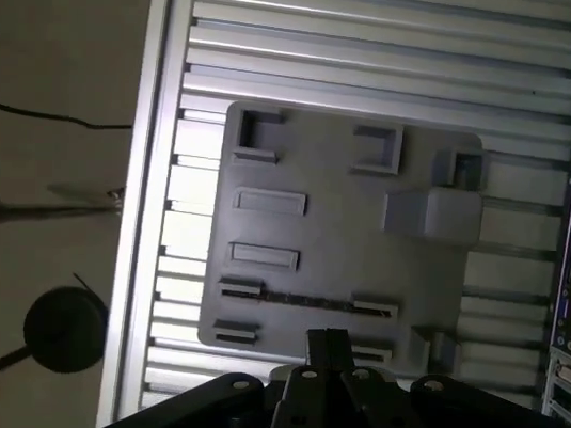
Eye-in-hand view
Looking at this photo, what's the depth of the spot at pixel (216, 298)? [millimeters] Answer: 353
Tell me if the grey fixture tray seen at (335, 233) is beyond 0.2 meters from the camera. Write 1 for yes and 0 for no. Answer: 1
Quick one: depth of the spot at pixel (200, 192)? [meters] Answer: 0.362
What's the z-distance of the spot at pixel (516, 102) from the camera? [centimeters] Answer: 35.5
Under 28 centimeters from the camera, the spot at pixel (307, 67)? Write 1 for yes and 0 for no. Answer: 0
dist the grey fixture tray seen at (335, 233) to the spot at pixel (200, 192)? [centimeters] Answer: 12.0
